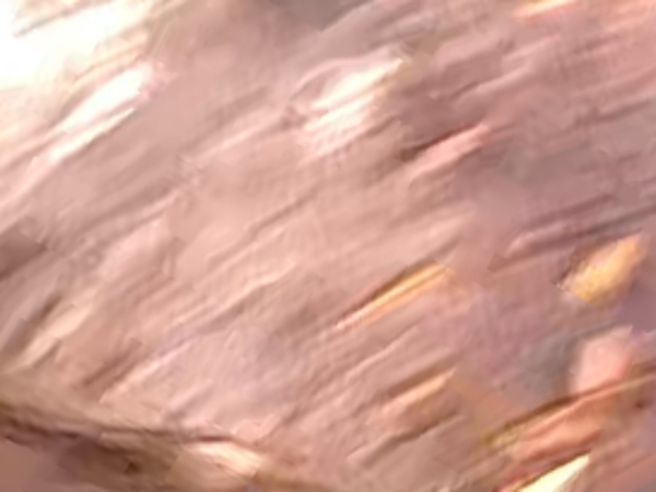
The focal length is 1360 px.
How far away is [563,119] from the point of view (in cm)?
168.0

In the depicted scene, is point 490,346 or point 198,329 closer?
point 490,346

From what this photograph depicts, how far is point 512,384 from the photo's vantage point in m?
1.528

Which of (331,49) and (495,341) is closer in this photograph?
(495,341)

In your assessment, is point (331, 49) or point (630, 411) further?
point (331, 49)

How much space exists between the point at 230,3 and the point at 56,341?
1.823 feet

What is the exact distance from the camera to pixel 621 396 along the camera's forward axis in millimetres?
1493

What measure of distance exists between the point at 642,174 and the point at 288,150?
45.3 cm

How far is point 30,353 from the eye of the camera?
5.589 ft

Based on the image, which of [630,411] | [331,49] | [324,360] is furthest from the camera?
[331,49]

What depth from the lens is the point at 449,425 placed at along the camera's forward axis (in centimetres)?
147.9

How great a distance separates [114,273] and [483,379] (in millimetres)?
498

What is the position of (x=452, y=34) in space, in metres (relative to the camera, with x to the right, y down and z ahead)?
(0.172, -0.290, 1.883)

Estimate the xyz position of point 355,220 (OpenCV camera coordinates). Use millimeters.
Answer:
(37, -31, 1733)

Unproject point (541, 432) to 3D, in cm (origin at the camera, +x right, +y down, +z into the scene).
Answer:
(23.3, 20.5, 147.2)

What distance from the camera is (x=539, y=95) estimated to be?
1691 millimetres

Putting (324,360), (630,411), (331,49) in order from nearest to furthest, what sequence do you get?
(630,411), (324,360), (331,49)

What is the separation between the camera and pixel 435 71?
5.930 feet

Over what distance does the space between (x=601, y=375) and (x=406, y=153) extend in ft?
1.297

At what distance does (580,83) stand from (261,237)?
44.6cm

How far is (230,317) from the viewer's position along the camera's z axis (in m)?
1.738

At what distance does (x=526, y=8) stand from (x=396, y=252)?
0.386m

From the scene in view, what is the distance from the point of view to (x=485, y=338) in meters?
1.550
